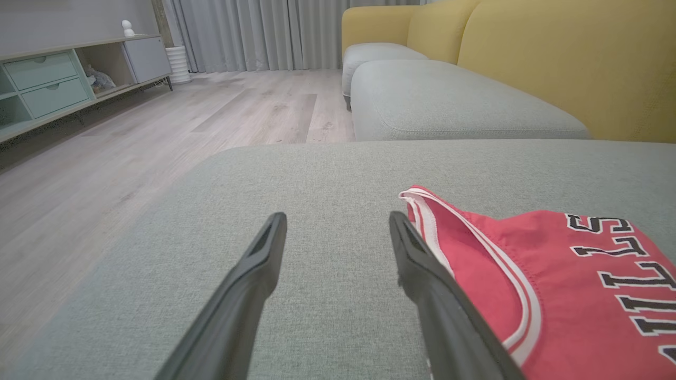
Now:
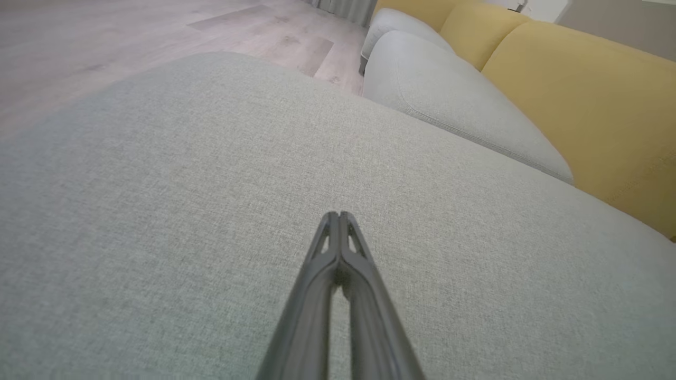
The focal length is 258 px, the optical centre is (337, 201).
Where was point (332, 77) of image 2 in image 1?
[325, 124]
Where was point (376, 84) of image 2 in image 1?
[360, 119]
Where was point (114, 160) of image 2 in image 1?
[151, 284]
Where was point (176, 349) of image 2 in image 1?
out of view
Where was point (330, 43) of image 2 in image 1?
[314, 95]
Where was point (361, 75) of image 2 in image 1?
[349, 111]
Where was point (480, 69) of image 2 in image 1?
[456, 62]
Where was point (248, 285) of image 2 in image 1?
[272, 357]
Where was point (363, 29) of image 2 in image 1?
[339, 71]
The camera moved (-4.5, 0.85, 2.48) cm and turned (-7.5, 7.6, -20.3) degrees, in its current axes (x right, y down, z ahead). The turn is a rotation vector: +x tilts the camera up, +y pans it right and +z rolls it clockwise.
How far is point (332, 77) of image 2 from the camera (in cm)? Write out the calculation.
Same point in image 1: (325, 124)
Lens distortion: small
Corrected for the turn = (325, 124) rotated by (7.5, -7.6, 20.3) degrees = (325, 80)
Shift in x = 325 - 332 = -7 px, too small to triangulate
Depth ~ 151.9 cm
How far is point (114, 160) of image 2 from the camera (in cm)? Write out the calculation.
Same point in image 1: (151, 284)
Lens distortion: too large to triangulate
Depth ~ 17.9 cm
